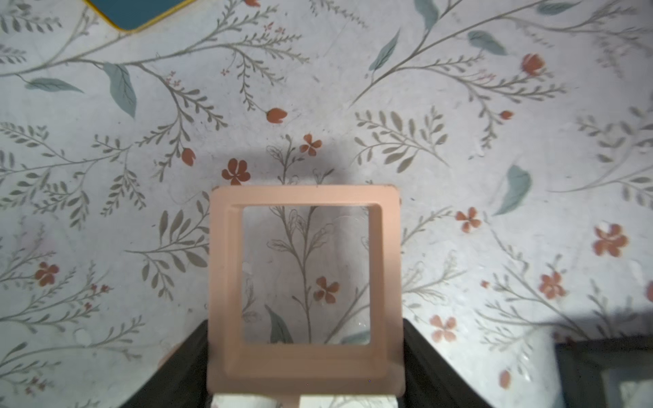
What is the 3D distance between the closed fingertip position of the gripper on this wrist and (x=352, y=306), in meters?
0.031

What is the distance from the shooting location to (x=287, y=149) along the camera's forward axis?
0.127 meters

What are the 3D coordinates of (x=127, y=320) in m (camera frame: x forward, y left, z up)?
(0.127, 0.102, -0.062)

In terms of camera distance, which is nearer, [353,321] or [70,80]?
[353,321]

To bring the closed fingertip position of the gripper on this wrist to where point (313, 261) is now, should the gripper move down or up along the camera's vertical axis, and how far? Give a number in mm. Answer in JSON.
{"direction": "up", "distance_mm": 21}

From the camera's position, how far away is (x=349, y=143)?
0.407 ft

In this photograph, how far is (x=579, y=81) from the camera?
0.382 ft

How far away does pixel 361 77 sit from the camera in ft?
0.414

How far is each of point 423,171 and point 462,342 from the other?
81 millimetres

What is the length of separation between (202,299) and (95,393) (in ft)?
0.259

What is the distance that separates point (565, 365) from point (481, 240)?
2.45 inches

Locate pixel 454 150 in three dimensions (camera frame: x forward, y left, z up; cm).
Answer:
(11.9, -7.6, 2.5)

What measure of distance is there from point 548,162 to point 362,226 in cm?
9.8

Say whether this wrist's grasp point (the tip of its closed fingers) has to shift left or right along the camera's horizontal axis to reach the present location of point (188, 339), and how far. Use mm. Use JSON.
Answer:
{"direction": "left", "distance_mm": 42}

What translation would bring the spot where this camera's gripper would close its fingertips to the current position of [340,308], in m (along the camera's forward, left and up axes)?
(0.023, -0.015, -0.001)

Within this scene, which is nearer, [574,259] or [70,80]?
[574,259]

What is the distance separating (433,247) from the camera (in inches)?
4.58

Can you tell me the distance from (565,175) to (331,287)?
0.423ft

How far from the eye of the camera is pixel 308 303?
120 millimetres

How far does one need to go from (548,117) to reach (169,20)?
21.8 cm

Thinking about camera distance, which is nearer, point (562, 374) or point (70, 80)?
point (562, 374)

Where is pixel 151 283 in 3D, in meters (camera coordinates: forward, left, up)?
(0.128, 0.089, -0.043)

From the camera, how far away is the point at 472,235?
115mm

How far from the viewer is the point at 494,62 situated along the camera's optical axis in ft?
0.396

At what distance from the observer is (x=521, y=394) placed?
0.108m
